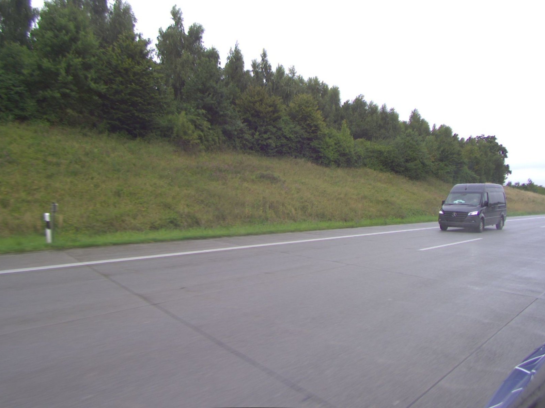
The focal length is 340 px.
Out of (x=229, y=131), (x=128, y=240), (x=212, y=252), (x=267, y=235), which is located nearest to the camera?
(x=212, y=252)

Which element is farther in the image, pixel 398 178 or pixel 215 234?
pixel 398 178

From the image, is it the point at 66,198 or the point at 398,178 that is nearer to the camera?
the point at 66,198

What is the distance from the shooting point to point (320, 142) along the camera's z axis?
40.2 metres

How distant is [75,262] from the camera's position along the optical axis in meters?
7.53

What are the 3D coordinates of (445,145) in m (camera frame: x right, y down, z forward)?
(31.59, -10.39, 63.72)

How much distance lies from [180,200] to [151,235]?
5.61 metres

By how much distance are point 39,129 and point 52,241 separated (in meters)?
14.1

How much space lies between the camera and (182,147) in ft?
89.4

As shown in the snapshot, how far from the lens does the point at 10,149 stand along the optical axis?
16385mm

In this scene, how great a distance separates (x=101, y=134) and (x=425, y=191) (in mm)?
38287

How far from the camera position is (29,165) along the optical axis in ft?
53.2

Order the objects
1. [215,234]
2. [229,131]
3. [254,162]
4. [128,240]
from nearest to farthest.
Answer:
[128,240] → [215,234] → [254,162] → [229,131]

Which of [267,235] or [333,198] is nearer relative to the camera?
[267,235]

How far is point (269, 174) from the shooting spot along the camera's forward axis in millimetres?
27501

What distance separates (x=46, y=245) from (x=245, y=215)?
1128cm

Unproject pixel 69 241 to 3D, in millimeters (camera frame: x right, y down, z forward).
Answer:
(-6373, 1137, 10292)

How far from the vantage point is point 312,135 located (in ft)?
127

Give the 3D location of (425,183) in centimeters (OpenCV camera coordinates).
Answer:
(2273, -293, 5176)

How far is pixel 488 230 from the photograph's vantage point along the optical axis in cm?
1871

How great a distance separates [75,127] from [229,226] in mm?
14224

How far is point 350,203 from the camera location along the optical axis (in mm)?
28926

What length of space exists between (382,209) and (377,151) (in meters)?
20.1
